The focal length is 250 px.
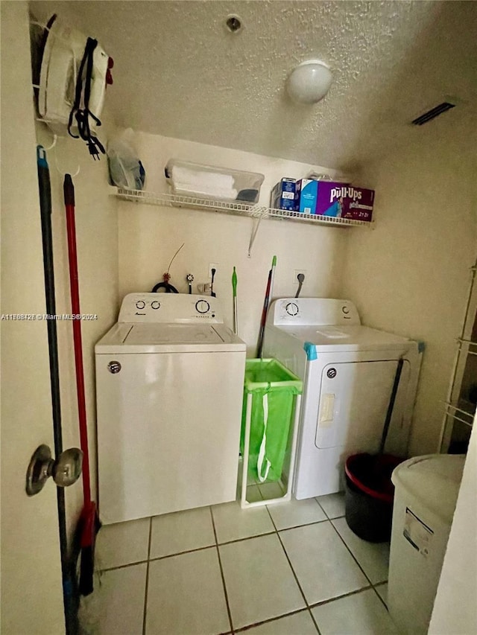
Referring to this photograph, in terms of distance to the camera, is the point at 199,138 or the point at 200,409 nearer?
the point at 200,409

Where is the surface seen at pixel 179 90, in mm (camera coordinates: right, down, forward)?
(-292, -1120, 1256)

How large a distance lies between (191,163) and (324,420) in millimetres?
1662

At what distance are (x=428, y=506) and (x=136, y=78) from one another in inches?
81.2

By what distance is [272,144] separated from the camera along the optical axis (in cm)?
172

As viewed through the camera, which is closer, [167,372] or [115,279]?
[167,372]

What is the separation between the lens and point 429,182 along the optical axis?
153cm

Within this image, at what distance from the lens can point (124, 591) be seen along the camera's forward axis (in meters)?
1.06

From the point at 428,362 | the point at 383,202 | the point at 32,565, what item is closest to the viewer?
the point at 32,565

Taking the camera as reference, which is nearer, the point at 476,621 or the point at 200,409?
the point at 476,621

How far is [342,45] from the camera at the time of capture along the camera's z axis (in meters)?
0.98

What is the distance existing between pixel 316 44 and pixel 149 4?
2.02 feet

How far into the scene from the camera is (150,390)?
47.9 inches

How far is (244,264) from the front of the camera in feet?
6.51

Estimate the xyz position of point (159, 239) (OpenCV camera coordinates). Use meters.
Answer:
(-0.56, -0.55, 1.80)

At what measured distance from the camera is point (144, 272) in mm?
1817

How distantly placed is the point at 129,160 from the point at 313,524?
2.30 metres

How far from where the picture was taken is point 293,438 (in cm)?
151

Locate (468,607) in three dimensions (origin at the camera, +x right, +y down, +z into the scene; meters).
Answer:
(0.47, 0.59, 0.52)

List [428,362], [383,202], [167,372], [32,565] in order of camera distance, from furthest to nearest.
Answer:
[383,202]
[428,362]
[167,372]
[32,565]

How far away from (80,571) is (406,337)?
207cm

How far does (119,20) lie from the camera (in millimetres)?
929

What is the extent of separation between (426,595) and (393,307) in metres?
1.42
